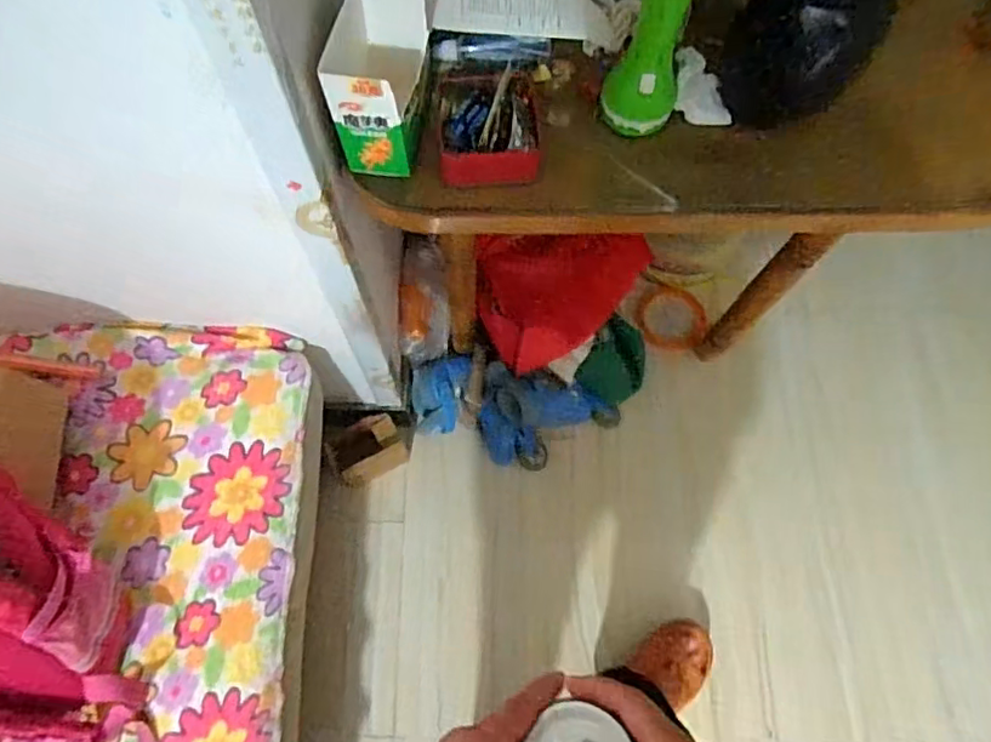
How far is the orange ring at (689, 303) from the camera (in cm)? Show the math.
Opposite edges: (633, 319), (708, 319)
Physical size ≈ 15.2 cm
Size in pixels = 708 - 633 = 75 px
Focal length ≈ 690 px
Distance from the camera = focal length · physical size / size in pixels = 690 · 15.2 / 75 = 139.8 cm
